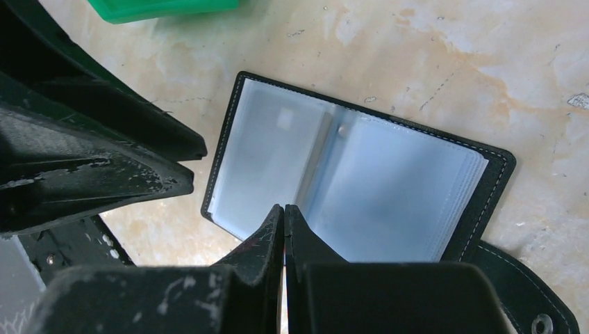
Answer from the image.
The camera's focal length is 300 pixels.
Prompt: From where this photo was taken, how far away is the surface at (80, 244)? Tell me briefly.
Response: 0.295m or so.

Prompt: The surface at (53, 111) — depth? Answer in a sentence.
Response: The surface at (53, 111) sits about 0.111m away.

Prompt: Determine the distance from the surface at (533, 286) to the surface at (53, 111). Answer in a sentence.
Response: That's roughly 0.203m.

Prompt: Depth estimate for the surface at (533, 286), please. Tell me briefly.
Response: Estimated at 0.124m.

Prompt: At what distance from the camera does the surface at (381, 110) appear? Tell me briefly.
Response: Approximately 0.157m.

